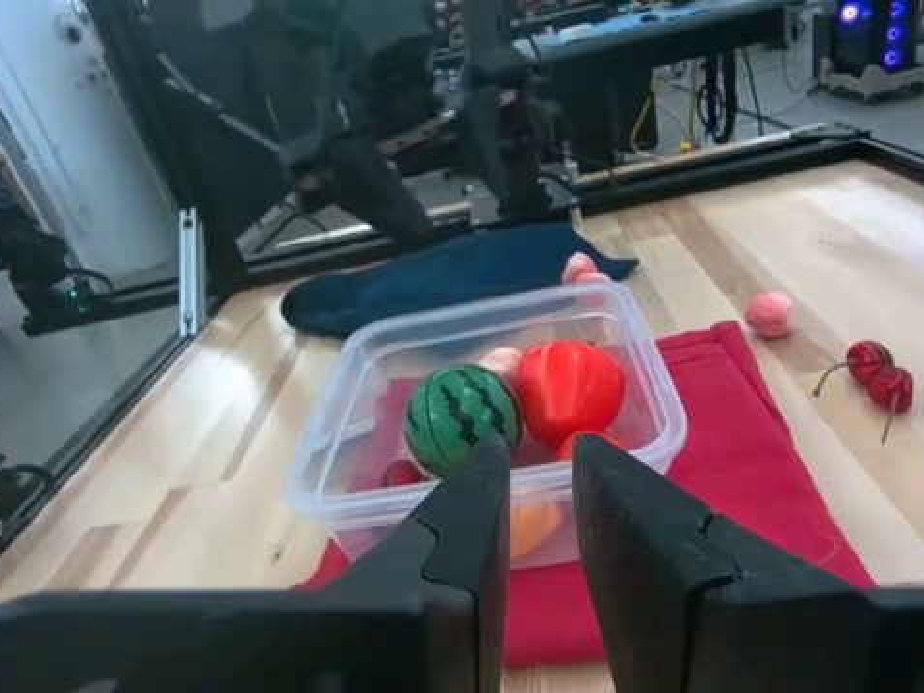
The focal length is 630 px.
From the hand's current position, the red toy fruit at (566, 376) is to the right.
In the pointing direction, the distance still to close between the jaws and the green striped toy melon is 7.2in.
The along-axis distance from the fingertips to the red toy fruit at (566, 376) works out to 8.0in.
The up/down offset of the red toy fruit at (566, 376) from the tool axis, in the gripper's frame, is 2.8in down.
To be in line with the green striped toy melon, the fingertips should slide 0.7in to the left.
